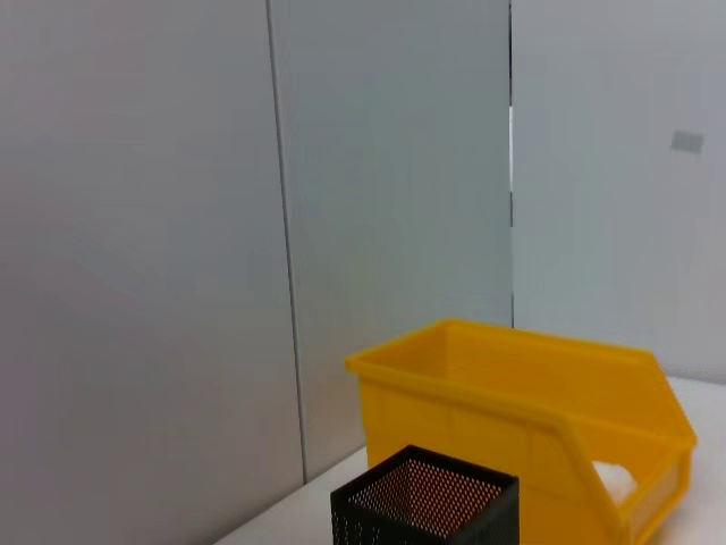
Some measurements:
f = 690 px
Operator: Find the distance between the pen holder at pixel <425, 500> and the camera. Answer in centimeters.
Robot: 40.6 centimeters
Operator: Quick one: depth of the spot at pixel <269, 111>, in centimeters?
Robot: 53.1 centimeters
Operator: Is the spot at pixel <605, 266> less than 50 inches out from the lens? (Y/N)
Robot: Y
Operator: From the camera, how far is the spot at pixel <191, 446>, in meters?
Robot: 0.499 meters
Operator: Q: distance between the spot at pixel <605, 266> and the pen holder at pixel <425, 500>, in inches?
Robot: 20.6 inches
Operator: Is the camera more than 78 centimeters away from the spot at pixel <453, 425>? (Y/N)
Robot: N
